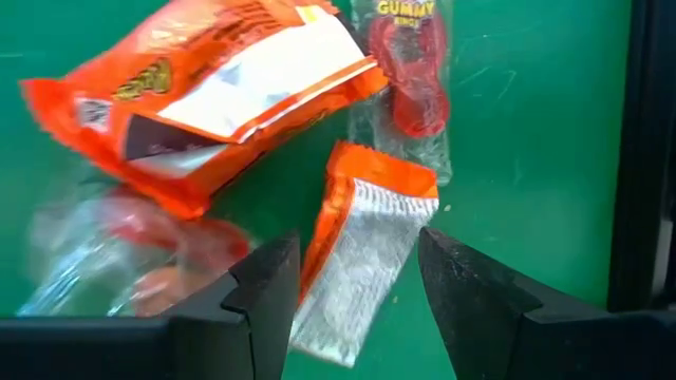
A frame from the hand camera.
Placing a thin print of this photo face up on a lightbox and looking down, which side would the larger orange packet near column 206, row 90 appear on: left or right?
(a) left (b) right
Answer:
(a)
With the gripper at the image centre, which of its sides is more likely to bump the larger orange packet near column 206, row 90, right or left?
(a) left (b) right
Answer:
(a)
